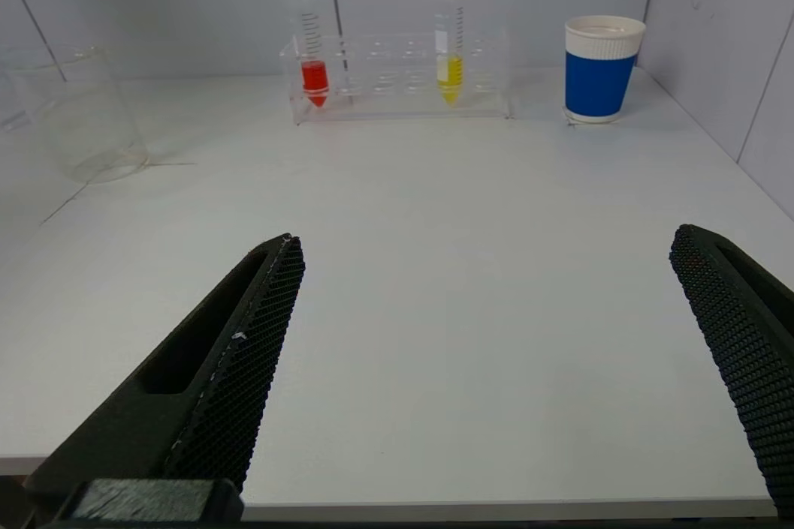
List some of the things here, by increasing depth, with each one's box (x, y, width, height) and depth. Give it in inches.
1. clear plastic cup: [4, 46, 145, 137], 15.6 in
2. blue paper cup: [566, 16, 80, 107], 18.3 in
3. clear test tube rack: [280, 14, 232, 111], 23.6 in

